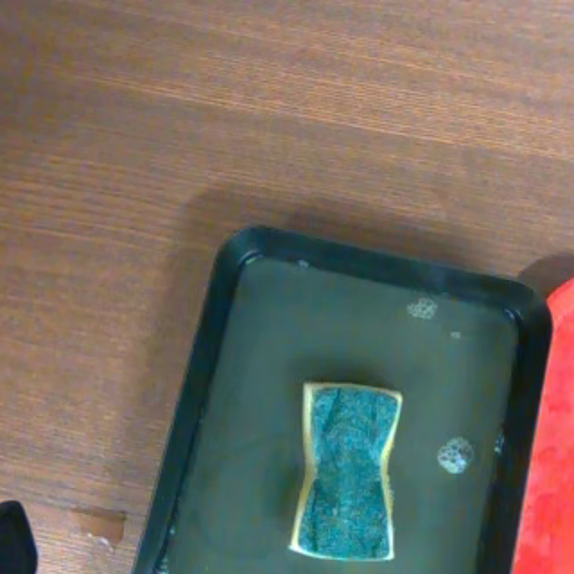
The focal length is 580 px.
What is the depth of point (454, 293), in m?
0.350
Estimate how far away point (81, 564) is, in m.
0.334
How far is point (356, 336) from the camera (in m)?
0.352
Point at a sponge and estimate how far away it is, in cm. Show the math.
Position in the image: (345, 531)
Edges: (341, 558), (356, 386)
Size in the image = sqrt((356 - 341)^2 + (558 - 386)^2) = 173 px
Actual size ≈ 9.0 cm
Distance from the camera = focal length * actual size / size in the image = 580 * 9.0 / 173 = 30.2 cm
